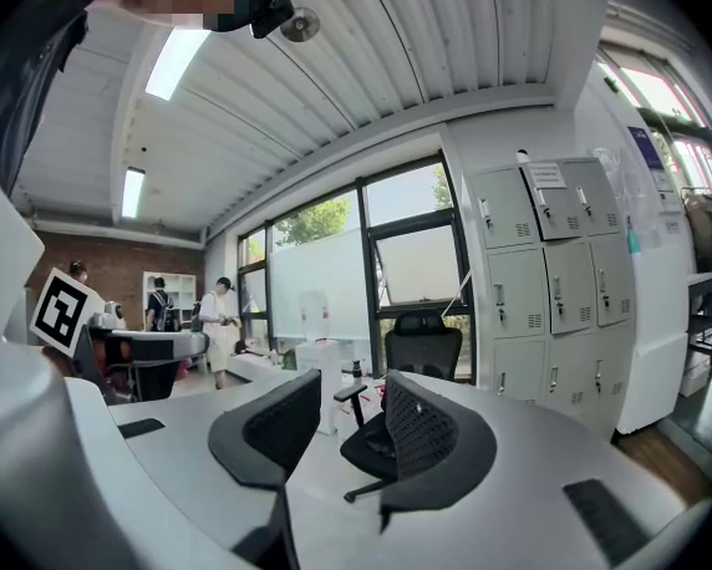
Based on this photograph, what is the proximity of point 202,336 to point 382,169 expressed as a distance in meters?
2.212

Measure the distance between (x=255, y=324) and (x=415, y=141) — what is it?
3428mm

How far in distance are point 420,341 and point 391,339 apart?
0.681 ft

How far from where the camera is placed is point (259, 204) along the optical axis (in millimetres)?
2469

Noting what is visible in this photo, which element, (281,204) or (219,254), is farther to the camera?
(219,254)

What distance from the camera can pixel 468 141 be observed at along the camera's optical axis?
47.89 inches

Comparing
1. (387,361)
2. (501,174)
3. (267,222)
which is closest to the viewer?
(501,174)

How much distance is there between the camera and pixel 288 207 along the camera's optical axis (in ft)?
8.158

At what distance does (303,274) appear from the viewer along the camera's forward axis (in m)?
2.416

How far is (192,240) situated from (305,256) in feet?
10.070

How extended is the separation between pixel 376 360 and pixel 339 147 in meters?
2.222

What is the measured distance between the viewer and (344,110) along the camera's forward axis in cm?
134.8

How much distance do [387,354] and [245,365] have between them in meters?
2.407

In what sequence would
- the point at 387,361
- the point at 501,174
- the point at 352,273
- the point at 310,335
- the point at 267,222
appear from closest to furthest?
the point at 501,174 < the point at 387,361 < the point at 310,335 < the point at 352,273 < the point at 267,222

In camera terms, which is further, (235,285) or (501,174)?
(235,285)

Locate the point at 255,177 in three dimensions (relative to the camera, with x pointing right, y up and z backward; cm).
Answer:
(-134.2, 145.7, -212.8)

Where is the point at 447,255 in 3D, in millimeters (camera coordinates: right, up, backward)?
(882, 279, -1707)

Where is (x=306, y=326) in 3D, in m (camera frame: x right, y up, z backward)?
(-0.429, -0.368, -1.593)

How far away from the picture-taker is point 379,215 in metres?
1.944

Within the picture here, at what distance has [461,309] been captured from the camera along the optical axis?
1489 millimetres

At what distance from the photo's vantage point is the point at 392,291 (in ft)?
6.617

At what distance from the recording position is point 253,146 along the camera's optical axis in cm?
158.4

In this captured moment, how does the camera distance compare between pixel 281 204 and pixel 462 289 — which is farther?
pixel 281 204
